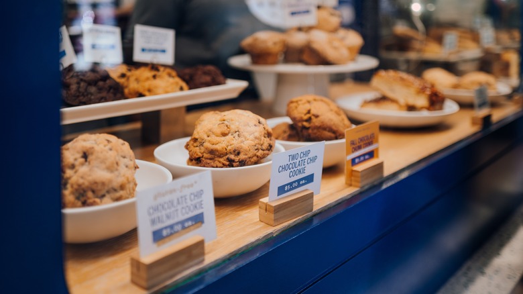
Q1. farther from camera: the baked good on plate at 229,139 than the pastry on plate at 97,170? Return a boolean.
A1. true

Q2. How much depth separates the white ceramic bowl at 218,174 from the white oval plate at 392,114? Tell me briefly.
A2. Something like 44.9 cm.

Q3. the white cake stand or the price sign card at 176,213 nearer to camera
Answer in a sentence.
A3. I'd say the price sign card.

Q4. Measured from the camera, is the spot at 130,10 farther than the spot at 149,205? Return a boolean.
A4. true

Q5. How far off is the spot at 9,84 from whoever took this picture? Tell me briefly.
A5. Looks like 72.4 cm.

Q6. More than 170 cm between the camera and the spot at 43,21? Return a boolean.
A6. false

